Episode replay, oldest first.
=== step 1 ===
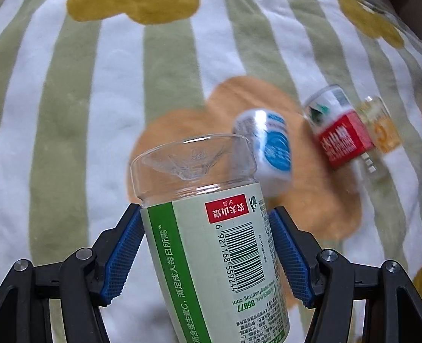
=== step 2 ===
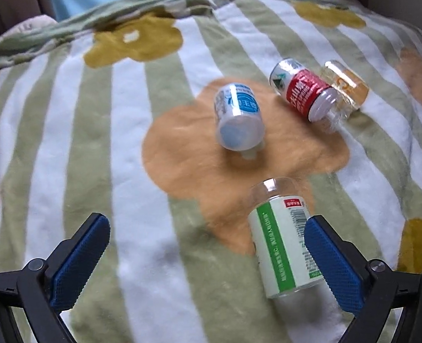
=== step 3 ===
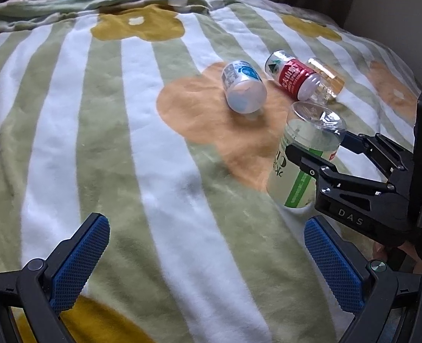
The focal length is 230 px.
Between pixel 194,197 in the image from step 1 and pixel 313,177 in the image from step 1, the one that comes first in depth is pixel 194,197 in the image from step 1.
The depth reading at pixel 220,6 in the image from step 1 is 32.5 cm.
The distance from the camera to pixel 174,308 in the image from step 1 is 8.8 cm.
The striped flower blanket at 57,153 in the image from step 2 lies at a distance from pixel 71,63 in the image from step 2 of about 26.4 cm.
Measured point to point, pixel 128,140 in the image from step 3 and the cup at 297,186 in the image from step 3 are 20.3 cm apart.
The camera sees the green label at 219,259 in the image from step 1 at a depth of 8.2 cm.
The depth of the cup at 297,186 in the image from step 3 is 23.0 cm.
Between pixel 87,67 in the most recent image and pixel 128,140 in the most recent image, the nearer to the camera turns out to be pixel 128,140 in the most recent image.
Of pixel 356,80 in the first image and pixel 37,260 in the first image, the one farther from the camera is pixel 356,80 in the first image.
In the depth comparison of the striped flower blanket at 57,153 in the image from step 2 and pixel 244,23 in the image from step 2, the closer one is the striped flower blanket at 57,153 in the image from step 2.
